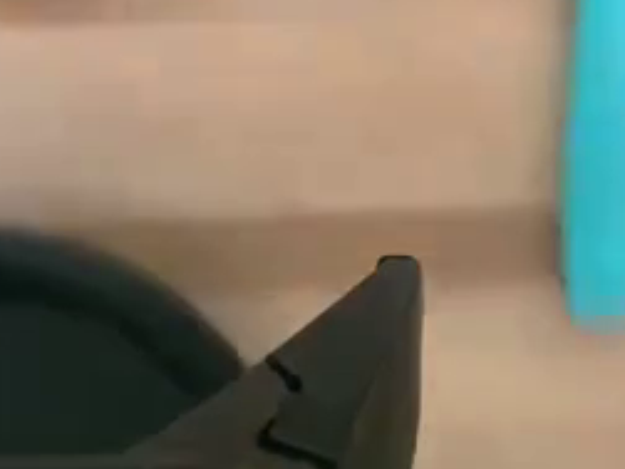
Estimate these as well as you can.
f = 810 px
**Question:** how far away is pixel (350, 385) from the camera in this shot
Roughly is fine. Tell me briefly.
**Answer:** 0.07 m or so.

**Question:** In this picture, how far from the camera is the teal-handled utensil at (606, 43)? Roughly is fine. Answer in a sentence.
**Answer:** I'd say 0.18 m.

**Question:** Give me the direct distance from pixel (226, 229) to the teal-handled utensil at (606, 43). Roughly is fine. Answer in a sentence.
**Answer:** My estimate is 0.10 m.

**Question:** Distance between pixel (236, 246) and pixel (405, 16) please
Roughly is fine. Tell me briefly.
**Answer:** roughly 0.07 m

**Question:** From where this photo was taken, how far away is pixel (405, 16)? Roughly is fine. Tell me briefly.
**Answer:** Approximately 0.19 m.

